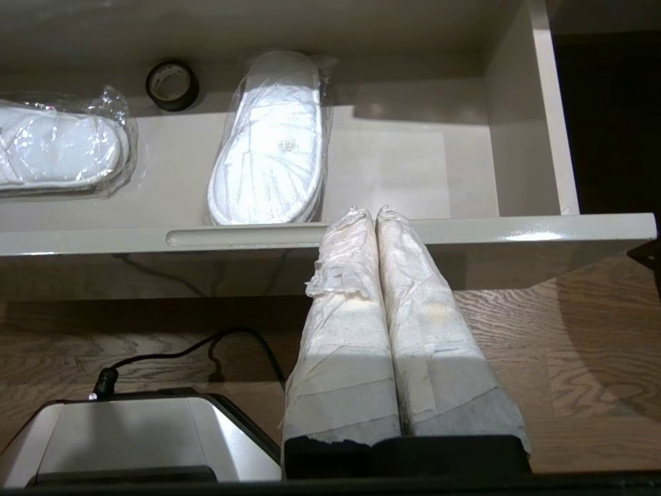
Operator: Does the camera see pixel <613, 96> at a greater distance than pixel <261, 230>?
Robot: Yes
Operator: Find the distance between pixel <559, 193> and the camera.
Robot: 355 mm
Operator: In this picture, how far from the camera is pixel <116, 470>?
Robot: 600 mm
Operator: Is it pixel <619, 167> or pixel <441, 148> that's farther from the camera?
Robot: Pixel <619, 167>
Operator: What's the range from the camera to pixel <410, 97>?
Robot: 553 mm
